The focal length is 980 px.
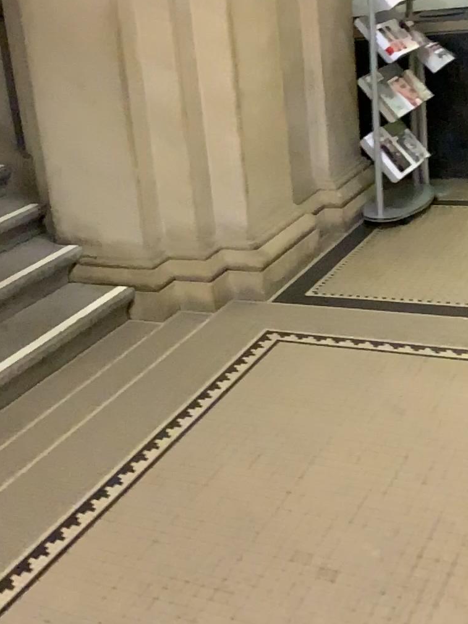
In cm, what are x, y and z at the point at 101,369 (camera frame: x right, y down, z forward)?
(-54, 23, 400)

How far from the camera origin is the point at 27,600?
2.61 metres

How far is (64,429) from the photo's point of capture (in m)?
3.53

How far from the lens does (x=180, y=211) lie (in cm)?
451

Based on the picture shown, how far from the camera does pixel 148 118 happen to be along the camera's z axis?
433cm

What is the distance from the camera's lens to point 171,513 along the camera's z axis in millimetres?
2951

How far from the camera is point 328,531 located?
2.80m

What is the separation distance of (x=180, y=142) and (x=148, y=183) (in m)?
0.25

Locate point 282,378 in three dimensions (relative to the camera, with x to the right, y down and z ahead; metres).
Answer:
(0.18, 0.25, 3.76)

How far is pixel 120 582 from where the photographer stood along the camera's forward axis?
266cm

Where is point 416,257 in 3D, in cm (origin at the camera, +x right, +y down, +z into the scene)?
(88, -26, 483)

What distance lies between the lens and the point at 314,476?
3.08 m

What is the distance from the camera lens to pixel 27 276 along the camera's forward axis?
4.38 metres
